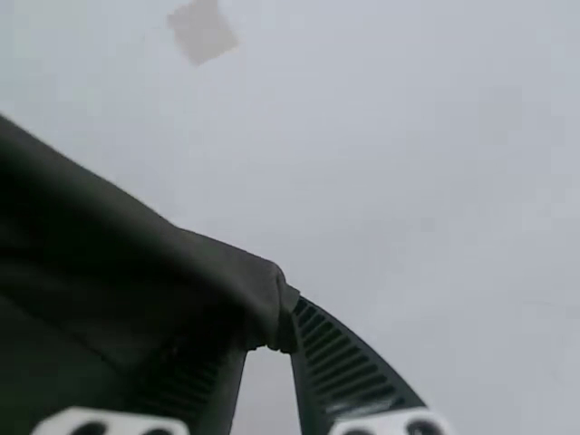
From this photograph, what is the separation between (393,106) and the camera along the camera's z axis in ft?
1.47

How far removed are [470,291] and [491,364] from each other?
0.10m

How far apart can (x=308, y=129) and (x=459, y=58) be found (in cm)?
18.3

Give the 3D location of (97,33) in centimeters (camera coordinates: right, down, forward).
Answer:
(-20.4, -18.7, 41.5)

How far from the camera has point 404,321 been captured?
488mm

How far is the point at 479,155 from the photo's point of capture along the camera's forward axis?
0.47 meters

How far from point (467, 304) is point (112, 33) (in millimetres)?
494

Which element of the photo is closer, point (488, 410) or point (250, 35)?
point (250, 35)

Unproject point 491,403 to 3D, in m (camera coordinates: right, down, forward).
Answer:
(0.243, 0.234, 0.516)

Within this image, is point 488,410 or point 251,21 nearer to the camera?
point 251,21

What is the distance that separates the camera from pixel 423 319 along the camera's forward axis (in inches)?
19.29

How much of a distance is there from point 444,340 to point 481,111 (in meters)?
0.27

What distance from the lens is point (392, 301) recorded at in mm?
481

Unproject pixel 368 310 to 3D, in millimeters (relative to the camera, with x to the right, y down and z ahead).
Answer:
(82, 109, 481)

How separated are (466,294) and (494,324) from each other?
2.15 inches

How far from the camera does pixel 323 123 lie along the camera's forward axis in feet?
1.46

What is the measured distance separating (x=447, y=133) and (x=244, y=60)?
236 millimetres

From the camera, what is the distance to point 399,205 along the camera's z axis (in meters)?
0.47

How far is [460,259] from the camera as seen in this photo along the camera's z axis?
483 millimetres

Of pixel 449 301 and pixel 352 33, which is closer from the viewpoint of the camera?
pixel 352 33

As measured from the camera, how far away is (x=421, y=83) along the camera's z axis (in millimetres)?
449
